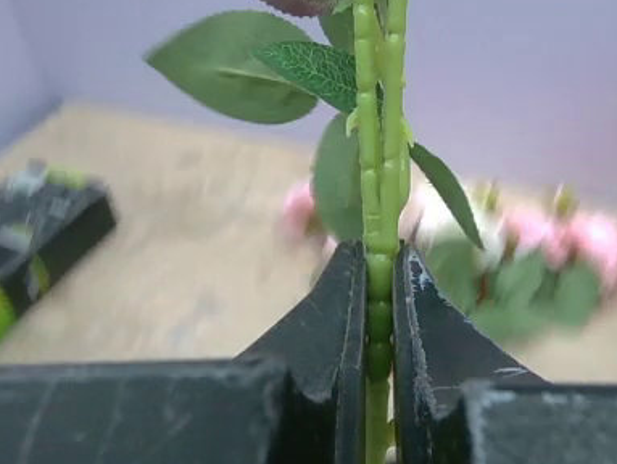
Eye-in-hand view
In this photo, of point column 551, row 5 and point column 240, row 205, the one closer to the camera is point column 551, row 5.
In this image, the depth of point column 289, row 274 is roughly 0.604 m.
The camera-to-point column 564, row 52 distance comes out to 0.551 m.
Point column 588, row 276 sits 0.522 m from the camera.
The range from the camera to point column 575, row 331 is 0.522 m.
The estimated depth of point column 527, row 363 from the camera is 0.506 m.
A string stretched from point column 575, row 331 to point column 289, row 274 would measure 0.261 m.
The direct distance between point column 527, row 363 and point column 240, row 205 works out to 0.334 m.
